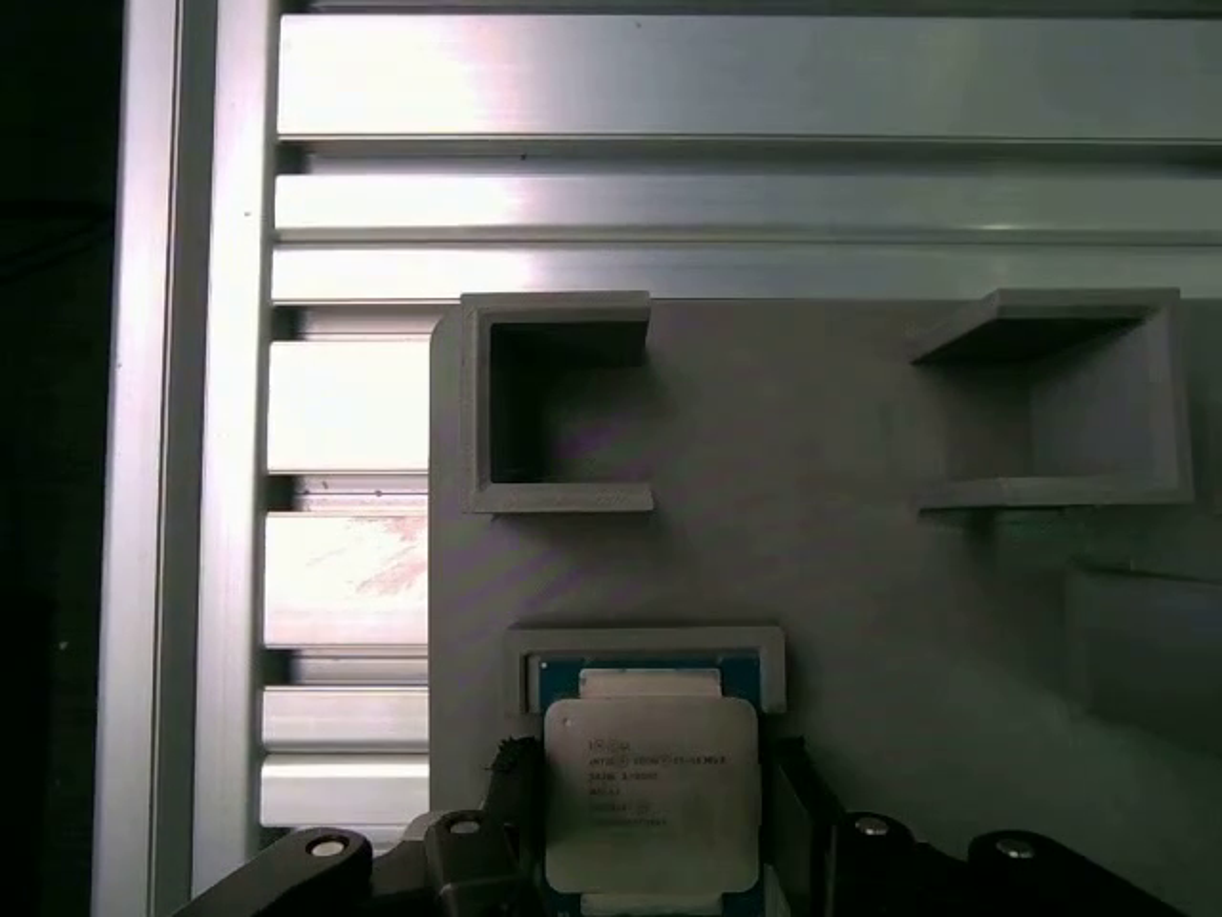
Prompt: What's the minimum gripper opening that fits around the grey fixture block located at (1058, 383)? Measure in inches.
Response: 1.8

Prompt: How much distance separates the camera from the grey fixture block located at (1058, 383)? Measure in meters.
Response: 0.157

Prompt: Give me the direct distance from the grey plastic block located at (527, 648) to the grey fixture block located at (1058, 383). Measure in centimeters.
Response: 12.3

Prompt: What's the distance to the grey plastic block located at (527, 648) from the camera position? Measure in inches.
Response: 6.0

